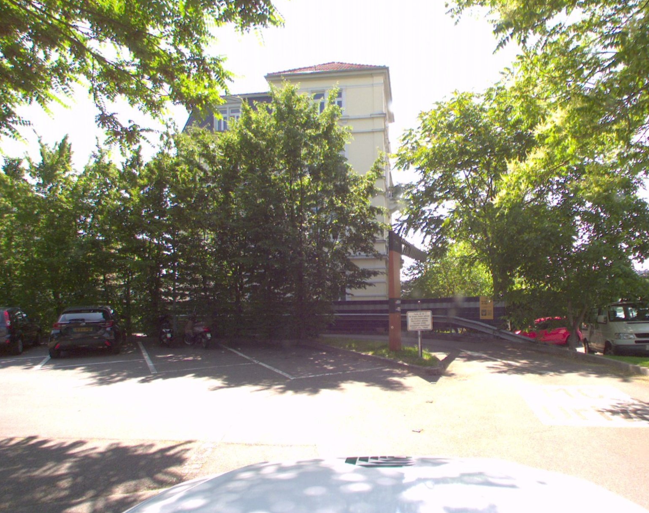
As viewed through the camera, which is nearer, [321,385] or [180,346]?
[321,385]

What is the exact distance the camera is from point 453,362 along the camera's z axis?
9659mm

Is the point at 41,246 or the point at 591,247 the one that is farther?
the point at 41,246

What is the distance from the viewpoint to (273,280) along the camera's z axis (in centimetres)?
1510

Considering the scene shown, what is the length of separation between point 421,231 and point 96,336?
11769 millimetres

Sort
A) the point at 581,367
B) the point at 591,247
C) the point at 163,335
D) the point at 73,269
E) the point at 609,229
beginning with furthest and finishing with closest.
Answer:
the point at 73,269 → the point at 163,335 → the point at 609,229 → the point at 591,247 → the point at 581,367

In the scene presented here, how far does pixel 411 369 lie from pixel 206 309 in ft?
32.4

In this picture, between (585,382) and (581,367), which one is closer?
(585,382)

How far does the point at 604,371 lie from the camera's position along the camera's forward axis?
766 centimetres

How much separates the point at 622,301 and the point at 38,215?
2100 cm

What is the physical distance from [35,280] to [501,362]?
17247 millimetres

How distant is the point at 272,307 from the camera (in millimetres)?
15064

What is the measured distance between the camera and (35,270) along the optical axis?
17498 mm

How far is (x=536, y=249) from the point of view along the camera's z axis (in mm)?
10956

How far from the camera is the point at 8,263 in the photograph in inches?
666

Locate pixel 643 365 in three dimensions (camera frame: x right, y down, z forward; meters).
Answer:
(6.50, 2.16, 7.48)

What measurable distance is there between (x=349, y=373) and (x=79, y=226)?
45.7ft

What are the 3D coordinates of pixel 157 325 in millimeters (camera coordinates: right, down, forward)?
(-5835, 2475, 15337)

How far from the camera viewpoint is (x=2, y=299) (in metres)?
18.6

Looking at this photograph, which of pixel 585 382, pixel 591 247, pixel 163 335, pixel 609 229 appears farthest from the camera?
pixel 163 335

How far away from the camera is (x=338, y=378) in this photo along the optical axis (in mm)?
8453

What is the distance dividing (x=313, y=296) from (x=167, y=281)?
762cm

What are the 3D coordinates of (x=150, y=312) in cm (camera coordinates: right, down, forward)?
(-676, 225, 1715)
